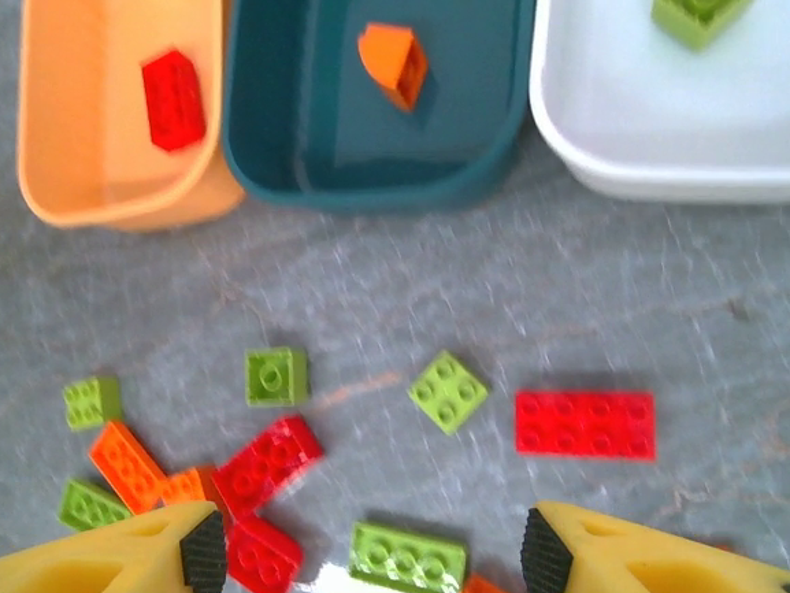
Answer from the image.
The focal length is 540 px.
Say the depth of the green lego at pixel (407, 562). Give it in inches.
Answer: about 11.5 inches
What is the longest dimension of the green lego at pixel (407, 562) in inches?
Answer: about 2.5 inches
